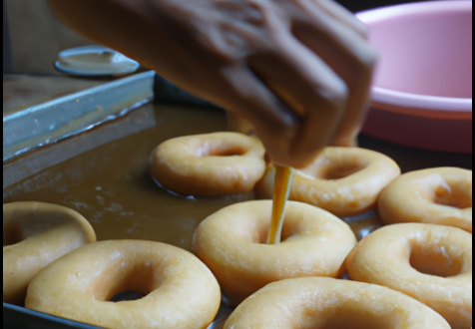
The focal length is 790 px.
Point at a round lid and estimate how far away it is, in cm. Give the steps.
Pixel: (94, 62)
Opposite edges: (57, 60), (139, 64)
Size in the image = sqrt((139 - 57)^2 + (64 - 60)^2) = 82 px
Physical size ≈ 7.7 cm
Depth = focal length * physical size / size in the image = 790 * 7.7 / 82 = 74.2 cm
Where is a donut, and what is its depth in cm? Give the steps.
Pixel: (266, 260)
Opposite edges: (195, 252), (354, 238)
Size in the image = sqrt((354 - 195)^2 + (252 - 238)^2) = 160 px
Physical size ≈ 9.2 cm
Depth = focal length * physical size / size in the image = 790 * 9.2 / 160 = 45.4 cm
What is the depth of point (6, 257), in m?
0.44
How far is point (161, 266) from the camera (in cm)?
43.7
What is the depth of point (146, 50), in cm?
31.6
